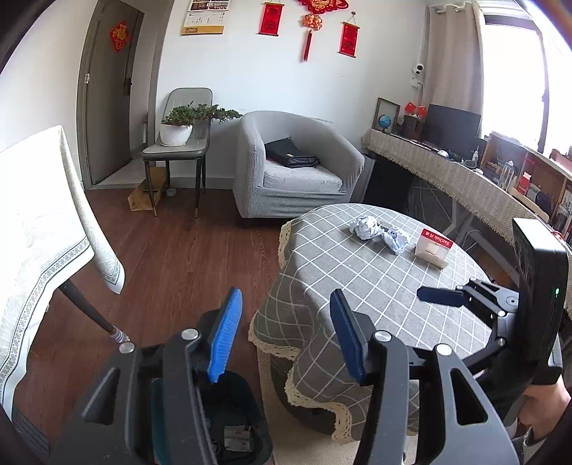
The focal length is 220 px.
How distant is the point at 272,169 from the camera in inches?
45.98

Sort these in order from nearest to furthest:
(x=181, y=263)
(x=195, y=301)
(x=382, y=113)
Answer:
(x=195, y=301) < (x=181, y=263) < (x=382, y=113)

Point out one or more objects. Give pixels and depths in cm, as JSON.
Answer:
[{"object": "small card box", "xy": [434, 247], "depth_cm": 38.2}]

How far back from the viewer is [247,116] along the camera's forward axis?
122.4 centimetres

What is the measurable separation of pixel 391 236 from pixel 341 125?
155.9 cm

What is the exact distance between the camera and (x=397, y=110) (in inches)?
60.45

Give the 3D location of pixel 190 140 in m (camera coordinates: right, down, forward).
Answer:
(-0.653, -0.672, 1.322)

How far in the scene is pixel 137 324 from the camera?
2.176 feet

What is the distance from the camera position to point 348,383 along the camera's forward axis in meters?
0.216

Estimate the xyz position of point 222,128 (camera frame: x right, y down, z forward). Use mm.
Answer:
(-460, -803, 1448)

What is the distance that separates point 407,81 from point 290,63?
1078 millimetres

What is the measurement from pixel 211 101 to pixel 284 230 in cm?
136.4

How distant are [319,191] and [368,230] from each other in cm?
88.5

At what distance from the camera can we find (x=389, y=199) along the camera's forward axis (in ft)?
5.703

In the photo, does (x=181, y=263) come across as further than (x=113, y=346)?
Yes

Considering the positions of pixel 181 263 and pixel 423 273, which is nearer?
pixel 423 273

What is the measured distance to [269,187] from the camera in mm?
1131

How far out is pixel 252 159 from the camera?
3.290ft
